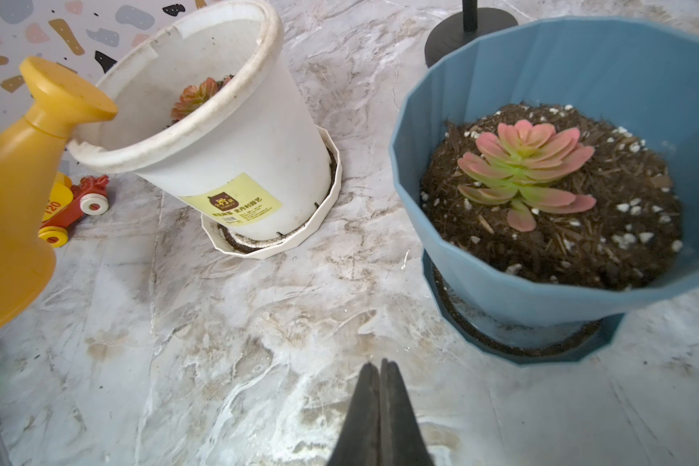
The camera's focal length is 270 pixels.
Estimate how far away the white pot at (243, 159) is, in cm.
18.8
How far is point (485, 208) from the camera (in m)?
0.140
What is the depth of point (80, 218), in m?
0.393
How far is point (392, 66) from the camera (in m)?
0.365
